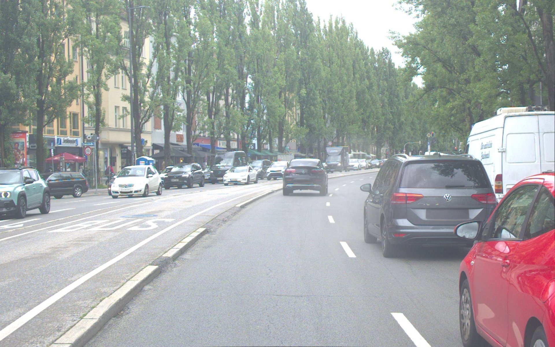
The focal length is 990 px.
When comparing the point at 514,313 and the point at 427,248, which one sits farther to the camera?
the point at 427,248

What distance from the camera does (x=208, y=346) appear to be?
26.3 feet

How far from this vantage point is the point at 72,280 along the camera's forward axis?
38.0ft

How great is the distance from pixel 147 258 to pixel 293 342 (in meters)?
6.45

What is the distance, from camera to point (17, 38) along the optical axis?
196ft

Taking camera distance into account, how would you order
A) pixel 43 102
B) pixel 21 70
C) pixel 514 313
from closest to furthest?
pixel 514 313
pixel 21 70
pixel 43 102

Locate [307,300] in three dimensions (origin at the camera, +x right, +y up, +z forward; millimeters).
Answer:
(343, -1389, 10612)

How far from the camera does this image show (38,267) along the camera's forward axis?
43.1 ft

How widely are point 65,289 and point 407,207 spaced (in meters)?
5.84

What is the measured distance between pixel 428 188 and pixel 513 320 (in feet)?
27.5

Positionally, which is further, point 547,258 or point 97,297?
point 97,297

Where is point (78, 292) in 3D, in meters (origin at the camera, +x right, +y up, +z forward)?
(-2.10, -1.30, 10.53)

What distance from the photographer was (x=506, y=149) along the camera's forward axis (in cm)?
2059

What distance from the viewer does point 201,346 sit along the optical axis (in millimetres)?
8041

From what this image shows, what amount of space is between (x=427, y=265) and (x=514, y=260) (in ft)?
26.4

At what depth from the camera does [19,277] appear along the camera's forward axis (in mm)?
11933

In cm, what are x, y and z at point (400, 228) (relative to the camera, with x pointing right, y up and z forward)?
(186, -86, 1477)

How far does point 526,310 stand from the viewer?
6.03 meters

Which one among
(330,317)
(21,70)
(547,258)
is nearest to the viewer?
(547,258)

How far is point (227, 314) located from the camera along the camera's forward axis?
9.57 metres

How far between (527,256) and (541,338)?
0.60 m

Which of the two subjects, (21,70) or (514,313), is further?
(21,70)

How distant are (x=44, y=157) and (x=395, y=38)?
30.7 meters
